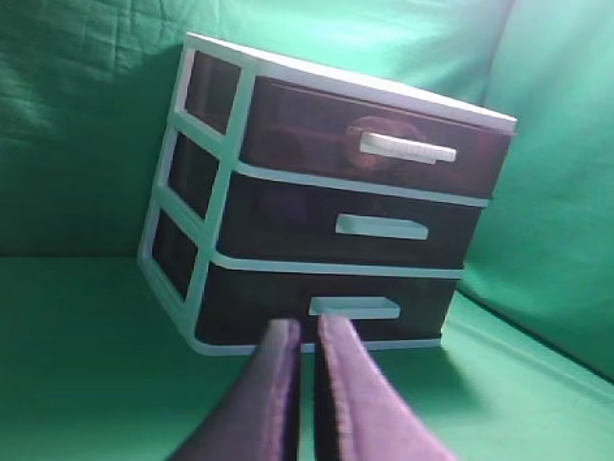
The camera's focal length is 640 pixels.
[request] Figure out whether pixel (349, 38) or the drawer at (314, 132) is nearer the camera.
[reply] the drawer at (314, 132)
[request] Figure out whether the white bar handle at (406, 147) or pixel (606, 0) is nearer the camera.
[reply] the white bar handle at (406, 147)
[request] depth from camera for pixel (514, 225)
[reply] 955 millimetres
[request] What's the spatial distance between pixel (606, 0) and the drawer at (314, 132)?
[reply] 493 millimetres
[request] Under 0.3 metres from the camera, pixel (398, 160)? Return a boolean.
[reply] false
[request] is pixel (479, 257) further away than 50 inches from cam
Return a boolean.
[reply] false
